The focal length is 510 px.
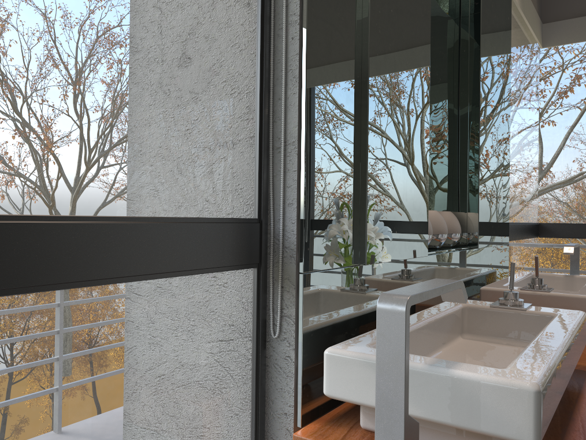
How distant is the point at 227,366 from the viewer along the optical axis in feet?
15.7

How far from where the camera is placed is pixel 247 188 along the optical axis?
205 inches

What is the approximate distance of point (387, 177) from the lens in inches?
47.9

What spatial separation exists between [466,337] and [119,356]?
5565 centimetres

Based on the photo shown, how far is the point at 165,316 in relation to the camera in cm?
504

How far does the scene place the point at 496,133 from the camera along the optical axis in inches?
83.4

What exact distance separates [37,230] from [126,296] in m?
4.75

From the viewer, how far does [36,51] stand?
108 inches

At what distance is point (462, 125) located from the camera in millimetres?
1945

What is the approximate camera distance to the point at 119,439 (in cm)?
498

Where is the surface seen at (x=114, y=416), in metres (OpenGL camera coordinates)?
(-1.84, -2.02, -5.31)

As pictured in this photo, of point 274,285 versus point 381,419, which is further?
point 274,285

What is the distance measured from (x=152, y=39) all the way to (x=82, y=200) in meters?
3.06

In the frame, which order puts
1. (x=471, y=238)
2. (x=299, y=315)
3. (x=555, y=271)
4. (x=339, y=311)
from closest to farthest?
(x=299, y=315), (x=339, y=311), (x=471, y=238), (x=555, y=271)

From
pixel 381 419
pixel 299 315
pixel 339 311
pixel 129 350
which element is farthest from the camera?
pixel 129 350

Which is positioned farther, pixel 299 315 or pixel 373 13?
pixel 373 13

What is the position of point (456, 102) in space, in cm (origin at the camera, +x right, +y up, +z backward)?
(63, 45, -196)

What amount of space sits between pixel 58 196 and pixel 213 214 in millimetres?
2315

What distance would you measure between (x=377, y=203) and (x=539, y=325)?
21.4 inches

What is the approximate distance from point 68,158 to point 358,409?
2435mm

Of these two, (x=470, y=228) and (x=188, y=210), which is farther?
(x=188, y=210)

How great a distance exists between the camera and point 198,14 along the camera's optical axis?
17.3 ft

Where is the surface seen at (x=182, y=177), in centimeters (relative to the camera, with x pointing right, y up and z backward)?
(-115, 45, -536)
